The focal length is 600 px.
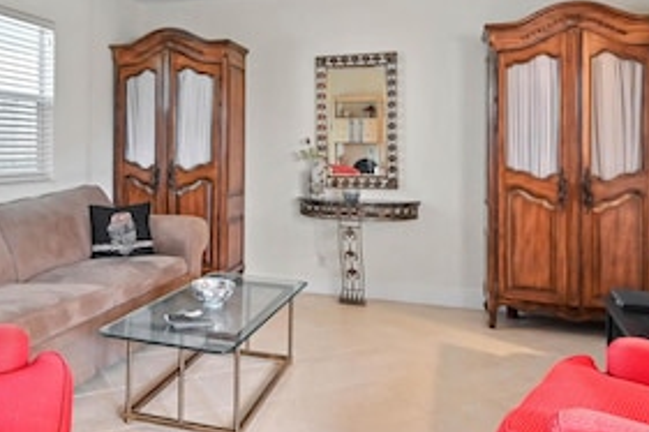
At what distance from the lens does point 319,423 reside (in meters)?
2.63

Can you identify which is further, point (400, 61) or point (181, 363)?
point (400, 61)

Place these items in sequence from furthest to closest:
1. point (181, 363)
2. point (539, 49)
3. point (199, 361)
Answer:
point (539, 49), point (199, 361), point (181, 363)

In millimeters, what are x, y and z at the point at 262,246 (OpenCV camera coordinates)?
(-557, 229, 4986)

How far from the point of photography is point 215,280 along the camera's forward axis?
9.35 feet

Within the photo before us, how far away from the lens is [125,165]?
177 inches

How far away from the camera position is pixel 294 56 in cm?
473

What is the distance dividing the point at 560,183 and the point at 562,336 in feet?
3.14

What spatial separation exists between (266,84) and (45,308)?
2827 mm

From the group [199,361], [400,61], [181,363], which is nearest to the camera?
[181,363]

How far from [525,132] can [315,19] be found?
5.97 ft

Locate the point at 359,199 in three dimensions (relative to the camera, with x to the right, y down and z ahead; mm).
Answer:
(218, -143, 4526)

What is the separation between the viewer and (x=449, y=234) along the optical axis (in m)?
4.69

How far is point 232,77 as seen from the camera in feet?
14.5

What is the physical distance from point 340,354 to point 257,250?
1.71 m

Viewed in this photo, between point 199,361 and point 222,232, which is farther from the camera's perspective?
point 222,232

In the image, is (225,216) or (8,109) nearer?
(8,109)

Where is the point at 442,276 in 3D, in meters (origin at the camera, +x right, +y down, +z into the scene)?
(0.83, 0.42, 4.73)

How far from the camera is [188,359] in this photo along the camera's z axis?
127 inches

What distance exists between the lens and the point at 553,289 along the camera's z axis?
4.06 meters

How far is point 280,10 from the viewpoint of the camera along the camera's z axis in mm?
4714

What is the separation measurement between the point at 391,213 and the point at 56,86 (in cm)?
255

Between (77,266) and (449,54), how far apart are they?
9.95ft
